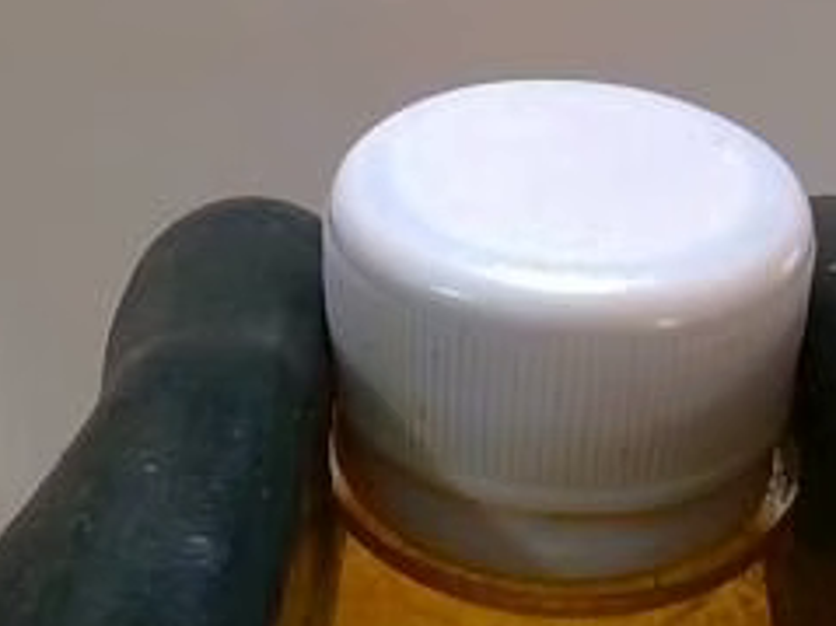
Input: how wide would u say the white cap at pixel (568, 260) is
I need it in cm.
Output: The real-world width of the white cap at pixel (568, 260) is close to 2.6 centimeters.
